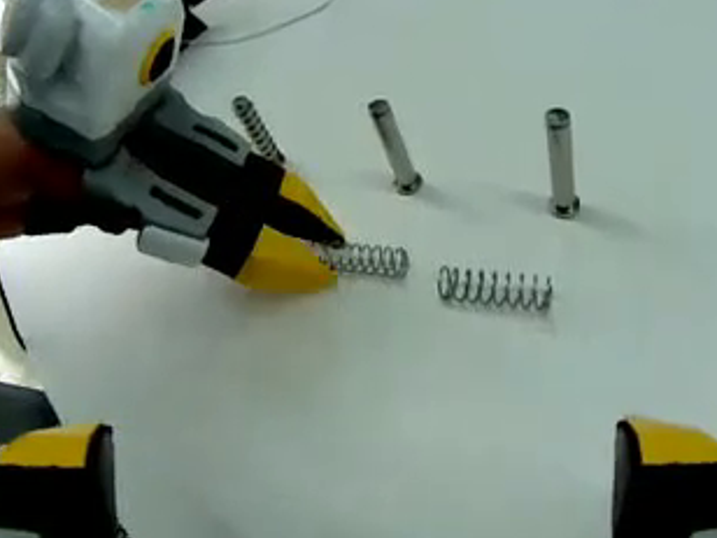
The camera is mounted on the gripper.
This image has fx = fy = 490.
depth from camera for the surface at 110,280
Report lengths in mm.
331 millimeters
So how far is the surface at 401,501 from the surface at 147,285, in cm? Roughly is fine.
22 centimeters
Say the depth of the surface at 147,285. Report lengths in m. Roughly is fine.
0.31 meters
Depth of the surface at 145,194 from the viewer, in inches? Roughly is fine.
8 inches
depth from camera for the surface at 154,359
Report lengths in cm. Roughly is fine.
27 centimeters
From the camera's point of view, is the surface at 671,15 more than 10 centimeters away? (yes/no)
Yes
